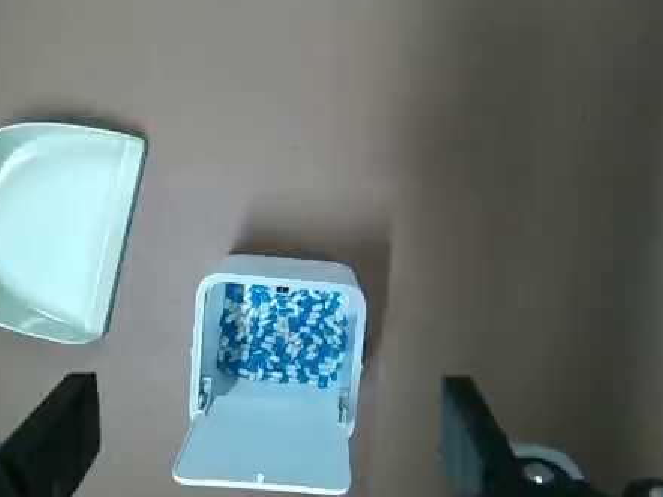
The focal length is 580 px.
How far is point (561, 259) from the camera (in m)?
0.619
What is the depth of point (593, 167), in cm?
60.9
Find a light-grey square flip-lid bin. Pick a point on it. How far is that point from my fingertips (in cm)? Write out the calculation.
Where the fingertips would meet: pixel (273, 385), depth ≈ 15.6 cm
Light-grey square flip-lid bin: pixel (279, 322), depth ≈ 62.3 cm
Forward = object depth - fingertip depth = 62.3 - 15.6 = 46.7 cm
Right of the fingertips ≈ -1.8 cm
Down from the fingertips ≈ 8.4 cm
Straight-line distance = sqrt(forward^2 + right^2 + down^2) = sqrt(46.7^2 + (-1.8)^2 + 8.4^2) = 47.5 cm
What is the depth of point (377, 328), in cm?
63.1
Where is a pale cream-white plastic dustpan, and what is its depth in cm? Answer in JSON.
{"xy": [29, 210], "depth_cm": 62.7}
